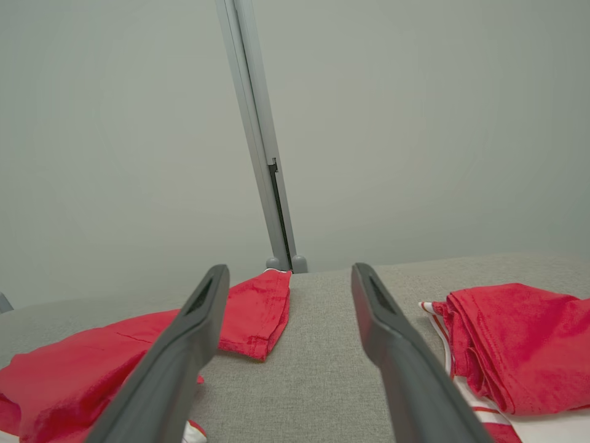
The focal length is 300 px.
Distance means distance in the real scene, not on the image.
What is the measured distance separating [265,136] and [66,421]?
631 millimetres

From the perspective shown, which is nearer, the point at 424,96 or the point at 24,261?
the point at 424,96

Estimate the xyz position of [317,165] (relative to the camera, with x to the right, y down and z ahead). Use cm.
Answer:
(5.1, -13.3, 73.6)

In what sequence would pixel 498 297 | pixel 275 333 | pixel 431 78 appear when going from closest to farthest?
pixel 498 297 → pixel 275 333 → pixel 431 78

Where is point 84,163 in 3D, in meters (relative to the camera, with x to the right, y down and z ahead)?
(-0.548, -0.150, 0.771)

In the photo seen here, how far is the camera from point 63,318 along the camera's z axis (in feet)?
1.565

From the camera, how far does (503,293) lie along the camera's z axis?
27.9 cm

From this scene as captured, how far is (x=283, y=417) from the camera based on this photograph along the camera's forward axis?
23.9 centimetres

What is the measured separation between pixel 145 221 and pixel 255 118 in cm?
40.9

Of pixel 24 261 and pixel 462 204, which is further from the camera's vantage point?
pixel 24 261

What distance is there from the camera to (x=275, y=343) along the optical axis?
0.317 meters

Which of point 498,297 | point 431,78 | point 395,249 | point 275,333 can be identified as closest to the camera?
point 498,297

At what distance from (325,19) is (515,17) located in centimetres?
37.0

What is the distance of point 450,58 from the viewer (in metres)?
0.644

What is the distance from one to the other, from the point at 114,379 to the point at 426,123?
71.9 cm

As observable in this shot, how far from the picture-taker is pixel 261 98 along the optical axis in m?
0.698

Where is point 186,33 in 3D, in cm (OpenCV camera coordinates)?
(-23.4, -40.2, 66.3)

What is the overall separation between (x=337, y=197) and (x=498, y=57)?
0.429 meters

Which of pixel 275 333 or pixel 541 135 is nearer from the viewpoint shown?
pixel 275 333

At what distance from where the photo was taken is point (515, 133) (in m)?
0.680

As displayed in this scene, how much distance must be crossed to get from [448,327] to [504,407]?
0.271 ft

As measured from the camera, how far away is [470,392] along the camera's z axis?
0.740 ft

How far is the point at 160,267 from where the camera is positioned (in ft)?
2.836
